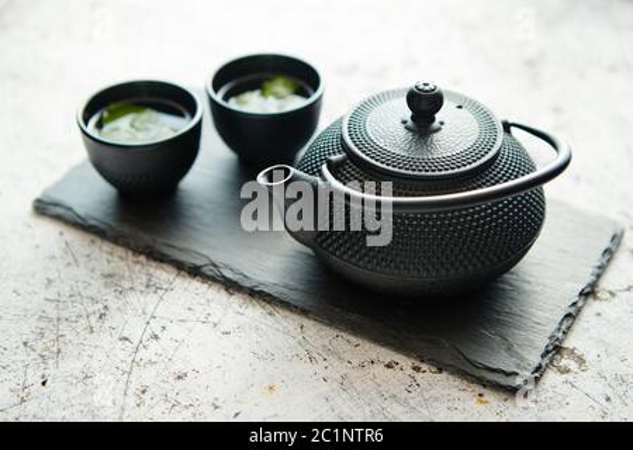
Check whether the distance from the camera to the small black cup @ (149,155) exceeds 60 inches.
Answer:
No.
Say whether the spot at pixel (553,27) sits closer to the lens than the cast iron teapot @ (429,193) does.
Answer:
No.
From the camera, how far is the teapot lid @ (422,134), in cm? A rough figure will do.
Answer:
66 centimetres.
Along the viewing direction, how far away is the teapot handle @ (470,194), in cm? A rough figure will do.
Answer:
61 centimetres.
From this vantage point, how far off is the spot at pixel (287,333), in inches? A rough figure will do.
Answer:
27 inches.
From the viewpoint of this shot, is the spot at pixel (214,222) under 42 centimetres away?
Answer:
No.
